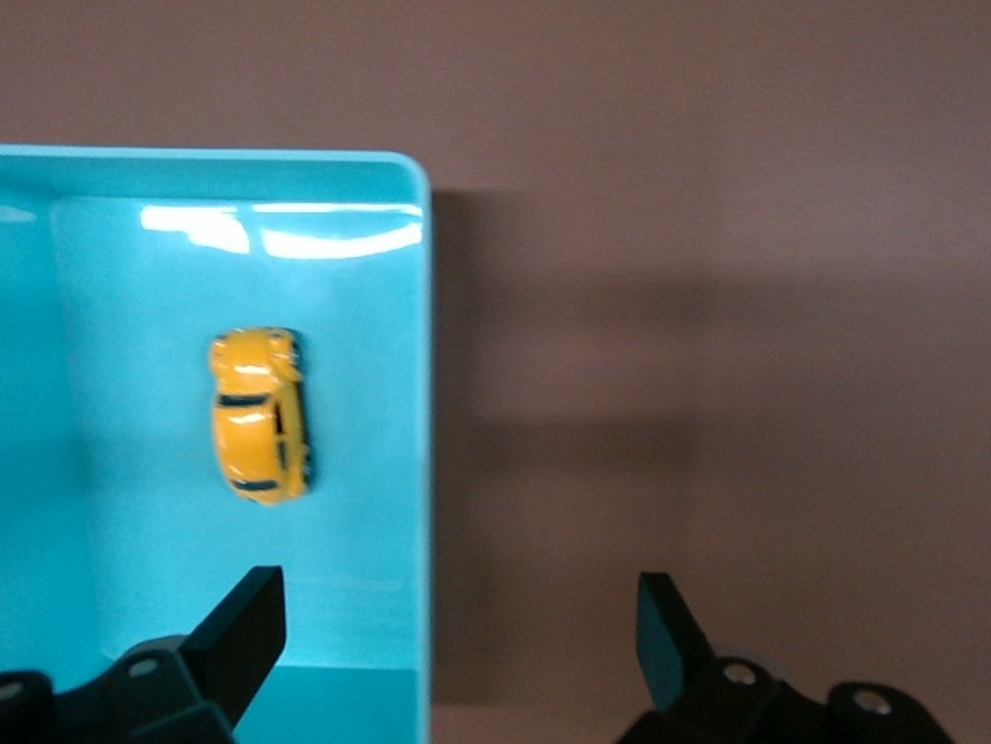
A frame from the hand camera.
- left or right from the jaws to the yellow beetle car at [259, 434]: left
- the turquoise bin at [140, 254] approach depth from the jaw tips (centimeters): 19.2
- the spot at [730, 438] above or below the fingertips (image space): above
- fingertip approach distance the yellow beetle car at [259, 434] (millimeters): 154
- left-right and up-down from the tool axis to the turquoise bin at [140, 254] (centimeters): 19.9 to the left, 11.8 up
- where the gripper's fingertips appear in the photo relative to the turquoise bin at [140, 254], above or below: below
